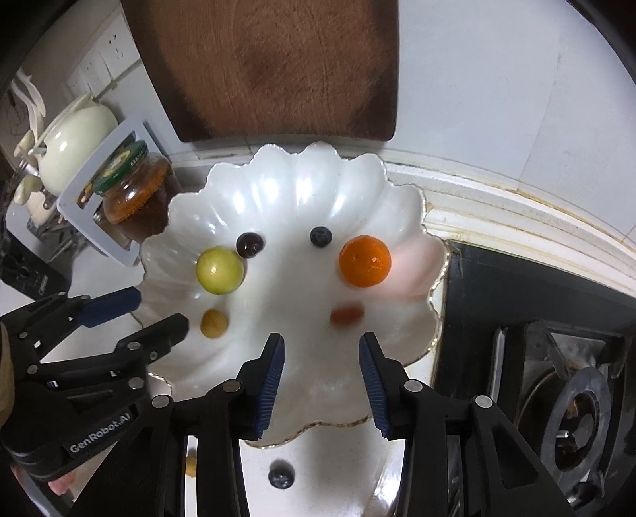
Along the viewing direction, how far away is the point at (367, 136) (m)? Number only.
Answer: 0.19
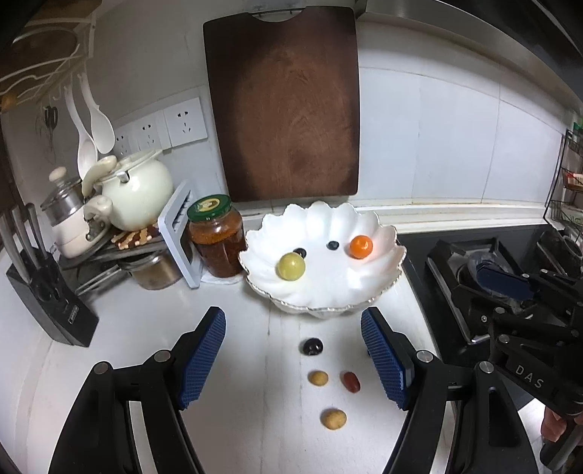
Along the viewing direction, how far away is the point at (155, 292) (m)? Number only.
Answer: 0.42
